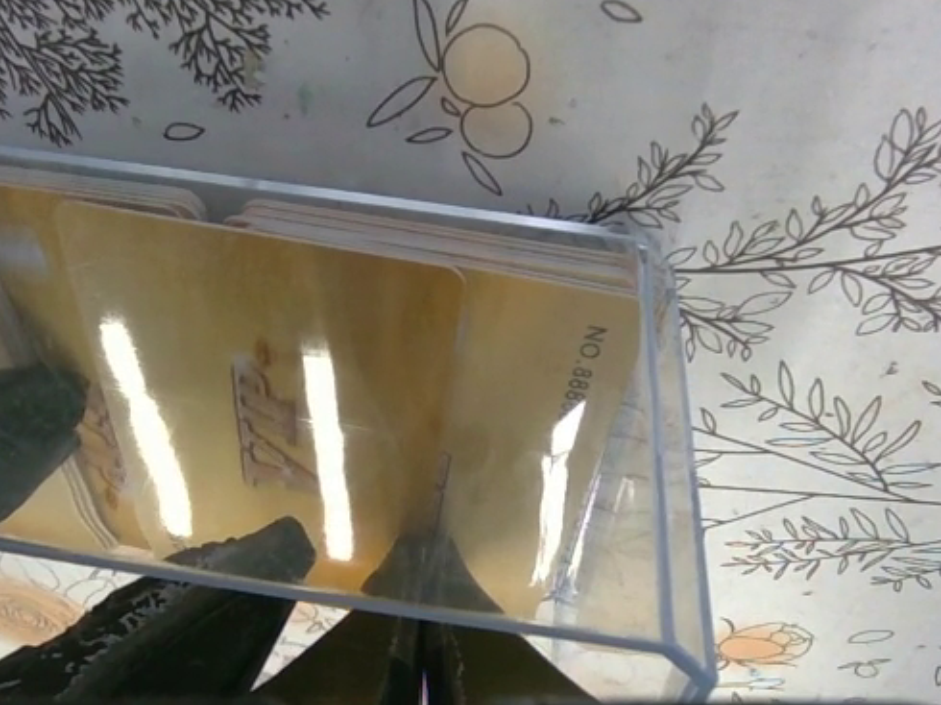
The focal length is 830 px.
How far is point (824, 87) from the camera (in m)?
0.09
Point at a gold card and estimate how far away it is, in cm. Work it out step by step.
Position in the image: (271, 340)
Edge pixels: (103, 376), (440, 435)
Size in pixels = √((440 − 103)² + (435 − 376)²) = 342 px
Actual size ≈ 5.2 cm
Depth = focal length × actual size ÷ size in pixels = 830 × 5.2 ÷ 342 = 12.6 cm
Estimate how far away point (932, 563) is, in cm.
14.9
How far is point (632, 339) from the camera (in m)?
0.11
